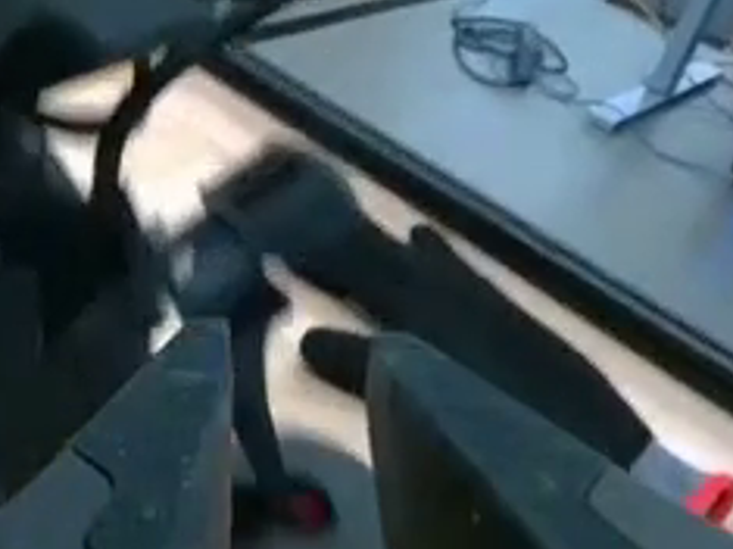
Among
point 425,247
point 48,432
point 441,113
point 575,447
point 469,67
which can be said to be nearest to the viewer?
point 575,447

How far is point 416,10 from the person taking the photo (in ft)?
9.56

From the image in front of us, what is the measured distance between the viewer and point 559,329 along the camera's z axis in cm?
49.8

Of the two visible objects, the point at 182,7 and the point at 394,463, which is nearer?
the point at 394,463

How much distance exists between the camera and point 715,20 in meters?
3.05

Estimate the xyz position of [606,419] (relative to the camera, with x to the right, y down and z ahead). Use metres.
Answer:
(0.093, 0.057, 0.427)

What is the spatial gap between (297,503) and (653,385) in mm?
217

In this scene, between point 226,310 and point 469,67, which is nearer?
point 226,310

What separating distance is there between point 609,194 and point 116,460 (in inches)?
91.54

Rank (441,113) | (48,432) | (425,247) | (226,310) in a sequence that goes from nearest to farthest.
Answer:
(48,432)
(226,310)
(425,247)
(441,113)

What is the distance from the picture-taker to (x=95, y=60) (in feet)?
0.64

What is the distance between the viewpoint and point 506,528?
2.89 inches

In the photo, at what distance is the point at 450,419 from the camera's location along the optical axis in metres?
0.09

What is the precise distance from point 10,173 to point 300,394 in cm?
20.5

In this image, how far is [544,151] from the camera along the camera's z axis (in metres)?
2.41

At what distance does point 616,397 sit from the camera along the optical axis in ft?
1.43

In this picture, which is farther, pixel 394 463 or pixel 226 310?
pixel 226 310

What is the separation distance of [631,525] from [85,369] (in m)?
0.18

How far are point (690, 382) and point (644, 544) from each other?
17.50 inches

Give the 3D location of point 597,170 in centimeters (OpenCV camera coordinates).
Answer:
(51.5, -24.3, 240.6)

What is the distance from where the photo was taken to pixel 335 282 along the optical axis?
1.525ft

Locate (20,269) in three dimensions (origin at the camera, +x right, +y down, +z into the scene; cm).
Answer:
(-8.2, -0.1, 23.2)

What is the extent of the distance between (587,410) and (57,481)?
0.38 m
